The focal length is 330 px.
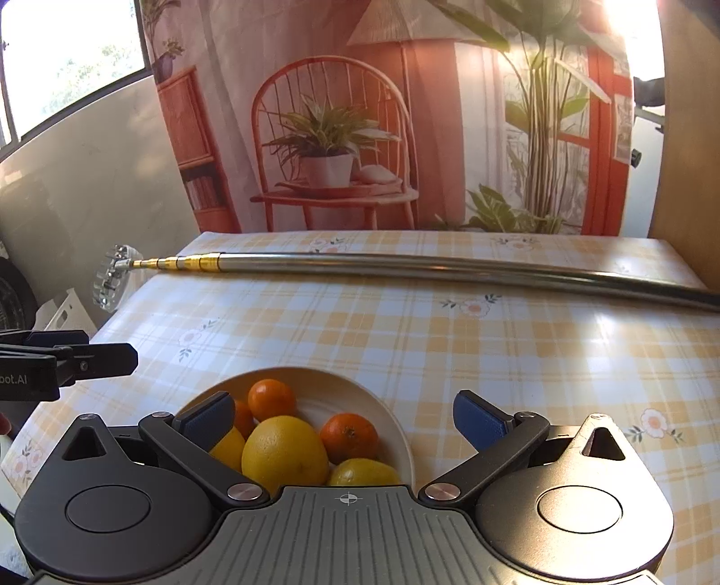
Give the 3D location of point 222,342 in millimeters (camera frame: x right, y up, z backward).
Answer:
(-136, -31, -355)

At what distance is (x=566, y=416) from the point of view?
0.696 feet

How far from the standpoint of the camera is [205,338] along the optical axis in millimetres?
366

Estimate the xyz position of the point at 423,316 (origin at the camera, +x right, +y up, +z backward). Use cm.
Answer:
(8.0, -0.2, -33.7)

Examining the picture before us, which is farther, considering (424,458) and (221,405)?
(424,458)

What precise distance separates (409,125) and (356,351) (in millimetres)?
564

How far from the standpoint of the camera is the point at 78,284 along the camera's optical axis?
3.639 ft

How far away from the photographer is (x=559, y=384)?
23.7cm

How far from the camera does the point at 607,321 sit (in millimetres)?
274

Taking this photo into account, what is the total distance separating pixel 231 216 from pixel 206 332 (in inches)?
27.12

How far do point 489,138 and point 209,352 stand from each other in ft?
2.150

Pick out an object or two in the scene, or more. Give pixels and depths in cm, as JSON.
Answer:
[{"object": "table", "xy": [495, 342], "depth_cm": 29.0}, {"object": "yellow lemon", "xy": [285, 455], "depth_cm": 17.5}, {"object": "cream bowl", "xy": [383, 411], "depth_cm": 22.4}]

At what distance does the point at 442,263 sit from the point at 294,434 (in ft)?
0.845

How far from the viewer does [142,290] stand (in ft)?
1.626

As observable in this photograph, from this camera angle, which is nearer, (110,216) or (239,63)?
(239,63)

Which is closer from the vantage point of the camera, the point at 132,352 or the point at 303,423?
the point at 132,352

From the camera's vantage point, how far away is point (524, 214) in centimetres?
65.4

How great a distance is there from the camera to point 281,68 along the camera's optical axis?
0.625 m
